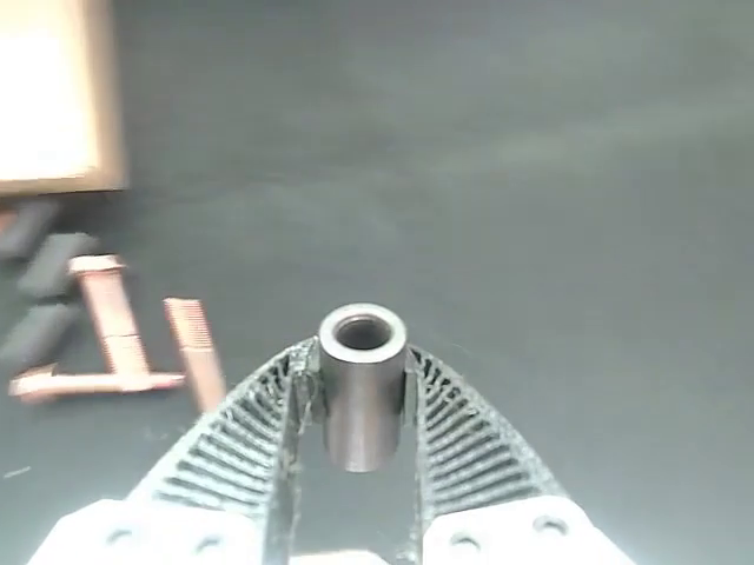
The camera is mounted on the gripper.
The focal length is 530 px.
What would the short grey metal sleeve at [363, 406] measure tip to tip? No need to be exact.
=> Roughly 4 centimeters.
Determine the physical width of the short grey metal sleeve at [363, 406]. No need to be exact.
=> Probably around 2 centimeters.
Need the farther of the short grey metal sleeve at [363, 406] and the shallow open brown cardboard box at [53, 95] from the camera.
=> Looks like the shallow open brown cardboard box.
